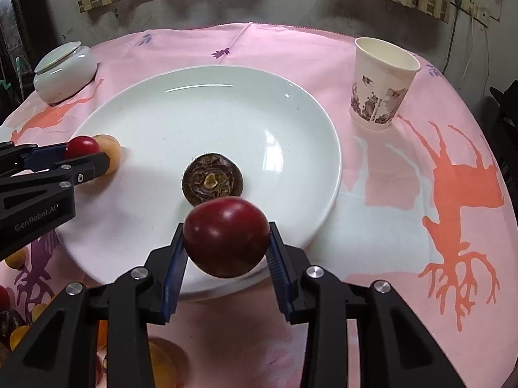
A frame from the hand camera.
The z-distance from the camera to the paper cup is 153 mm.
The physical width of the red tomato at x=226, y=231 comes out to 39 mm.
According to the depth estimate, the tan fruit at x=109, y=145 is 189 mm from the camera.
